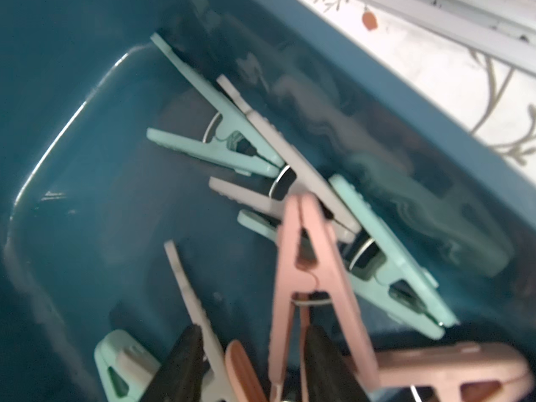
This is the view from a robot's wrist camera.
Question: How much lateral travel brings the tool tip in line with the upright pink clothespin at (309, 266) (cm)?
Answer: right: 1.6

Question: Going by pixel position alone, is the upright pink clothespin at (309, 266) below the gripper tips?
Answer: no

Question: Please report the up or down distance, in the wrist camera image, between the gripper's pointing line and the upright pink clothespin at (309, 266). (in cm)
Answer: up: 2.7

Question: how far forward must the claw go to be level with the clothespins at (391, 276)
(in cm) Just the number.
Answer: 1.0

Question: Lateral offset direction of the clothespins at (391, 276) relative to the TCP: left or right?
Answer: right

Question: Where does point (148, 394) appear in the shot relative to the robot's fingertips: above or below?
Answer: below

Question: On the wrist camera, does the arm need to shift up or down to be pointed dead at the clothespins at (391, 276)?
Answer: up

